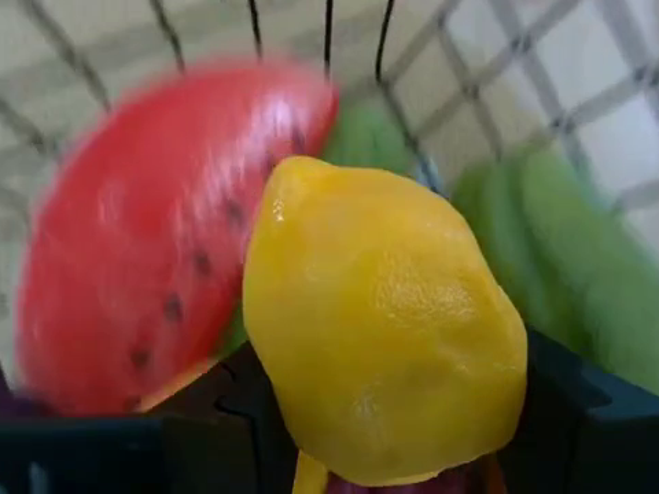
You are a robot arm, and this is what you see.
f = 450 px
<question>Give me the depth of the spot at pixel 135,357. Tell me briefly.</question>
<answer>Along the camera's viewing axis, the spot at pixel 135,357 is 0.127 m out.</answer>
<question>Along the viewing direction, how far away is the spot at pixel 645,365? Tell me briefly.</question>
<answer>The range from the camera to the spot at pixel 645,365 is 0.091 m.</answer>
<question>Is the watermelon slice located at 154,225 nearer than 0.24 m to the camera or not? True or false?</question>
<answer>true</answer>
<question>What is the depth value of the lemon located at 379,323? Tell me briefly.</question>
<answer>The lemon located at 379,323 appears at a camera distance of 0.070 m.</answer>
